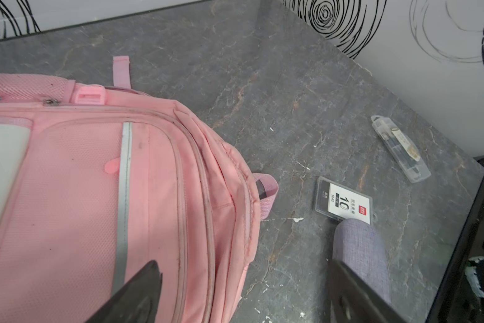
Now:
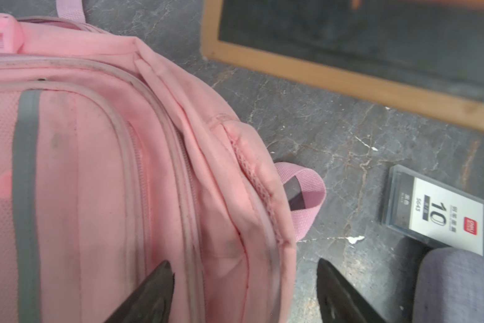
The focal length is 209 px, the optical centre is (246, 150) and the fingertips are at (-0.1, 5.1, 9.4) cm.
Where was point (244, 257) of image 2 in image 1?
[233, 207]
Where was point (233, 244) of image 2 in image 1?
[228, 199]
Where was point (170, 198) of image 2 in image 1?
[195, 177]
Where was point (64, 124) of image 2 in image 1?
[144, 138]
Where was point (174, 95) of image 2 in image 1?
[200, 126]
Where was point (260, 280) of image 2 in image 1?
[242, 219]
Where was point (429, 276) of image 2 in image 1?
[337, 234]
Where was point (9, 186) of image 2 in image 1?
[111, 168]
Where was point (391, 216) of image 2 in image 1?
[318, 204]
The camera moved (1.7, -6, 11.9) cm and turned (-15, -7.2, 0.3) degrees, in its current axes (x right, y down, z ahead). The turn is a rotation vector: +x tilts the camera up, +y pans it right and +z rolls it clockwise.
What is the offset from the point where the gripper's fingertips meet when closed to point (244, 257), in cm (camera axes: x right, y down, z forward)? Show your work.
Same point in image 1: (233, 207)
Lens distortion: small
With the camera's turn undone = (233, 207) rotated by (15, 7.2, -0.3) degrees = (260, 151)
Disparity in y = 151 - 257 = -106 px
Pixels from centre = 151 - 150 = 1 px
Depth = (focal length × move down - pixels from centre × move ahead) / disparity = (209 × (-6) - 1 × 11.9) / (-106) = (-1254 - 11.9) / (-106) = -1265.9 / (-106) = 11.9 cm
Right of the camera ≈ -0.1 cm
Down from the camera ≈ 5.7 cm
Offset = (right, down, depth) - fingertips = (-0.1, 5.7, 11.9) - (-0.1, 5.1, 9.4) = (0.0, 0.6, 2.5) cm
Between the fingers? no
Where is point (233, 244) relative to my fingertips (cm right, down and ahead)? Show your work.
Same point in image 1: (228, 199)
Lens distortion: small
With the camera's turn undone = (228, 199) rotated by (15, 7.2, -0.3) degrees = (255, 143)
Disparity in y = 143 - 244 = -101 px
Pixels from centre = 143 - 150 = -7 px
Depth = (focal length × move down - pixels from centre × move ahead) / disparity = (209 × (-6) - (-7) × 11.9) / (-101) = (-1254 - (-83.3)) / (-101) = -1170.7 / (-101) = 11.6 cm
Right of the camera ≈ -0.7 cm
Down from the camera ≈ 4.9 cm
Offset = (right, down, depth) - fingertips = (-0.7, 4.9, 11.6) - (-0.1, 5.1, 9.4) = (-0.6, -0.2, 2.2) cm
Between the fingers? no
